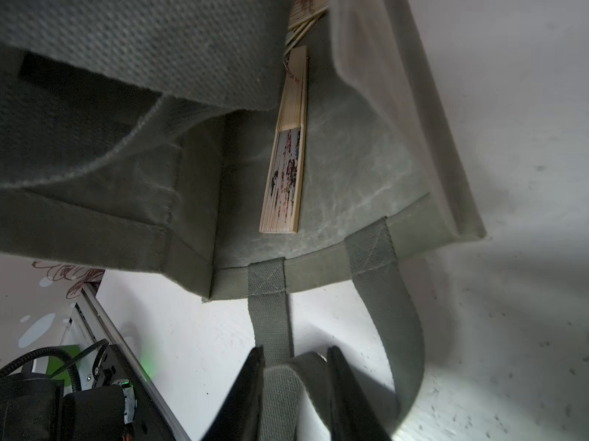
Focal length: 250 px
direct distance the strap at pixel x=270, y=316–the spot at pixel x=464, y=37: 26.7 cm.
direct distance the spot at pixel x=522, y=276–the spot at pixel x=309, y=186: 16.1 cm.
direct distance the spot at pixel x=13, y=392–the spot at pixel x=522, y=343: 40.1 cm.
